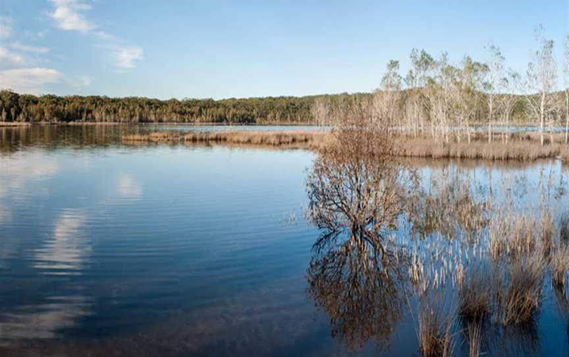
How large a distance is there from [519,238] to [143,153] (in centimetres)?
2988

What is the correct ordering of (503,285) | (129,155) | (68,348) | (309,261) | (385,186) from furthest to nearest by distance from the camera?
(129,155), (385,186), (309,261), (503,285), (68,348)

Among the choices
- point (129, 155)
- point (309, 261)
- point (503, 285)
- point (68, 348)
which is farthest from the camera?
point (129, 155)

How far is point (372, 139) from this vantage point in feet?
33.2

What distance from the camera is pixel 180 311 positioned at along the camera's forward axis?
6.07 meters

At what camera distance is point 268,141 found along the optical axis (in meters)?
51.6

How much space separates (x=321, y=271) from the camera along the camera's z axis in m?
8.02

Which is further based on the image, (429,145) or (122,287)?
(429,145)

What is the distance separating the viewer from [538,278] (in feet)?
21.6

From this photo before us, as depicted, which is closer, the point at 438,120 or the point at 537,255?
the point at 537,255

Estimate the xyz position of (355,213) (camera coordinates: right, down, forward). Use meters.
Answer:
(1.83, 0.88, 10.66)

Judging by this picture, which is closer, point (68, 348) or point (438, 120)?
point (68, 348)

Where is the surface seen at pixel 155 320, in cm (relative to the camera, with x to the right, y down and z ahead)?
(-179, 197, 577)

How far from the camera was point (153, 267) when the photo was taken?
7910 mm

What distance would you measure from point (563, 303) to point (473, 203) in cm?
782

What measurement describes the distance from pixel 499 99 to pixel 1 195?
1954 inches

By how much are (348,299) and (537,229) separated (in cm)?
538

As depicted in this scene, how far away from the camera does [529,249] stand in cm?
843

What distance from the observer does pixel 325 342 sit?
17.6 feet

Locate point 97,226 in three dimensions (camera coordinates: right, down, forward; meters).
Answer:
(-4.84, 1.23, 10.76)

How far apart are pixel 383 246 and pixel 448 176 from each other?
1368cm

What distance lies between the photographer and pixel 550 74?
124 ft

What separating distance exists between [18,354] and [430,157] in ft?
105
